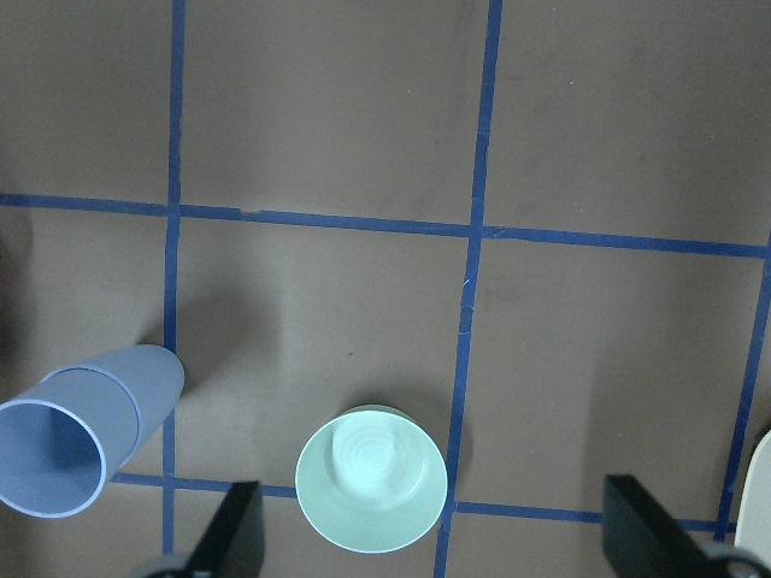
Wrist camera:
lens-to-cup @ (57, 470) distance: 36.3 cm
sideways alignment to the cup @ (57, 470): Left 23.0 cm
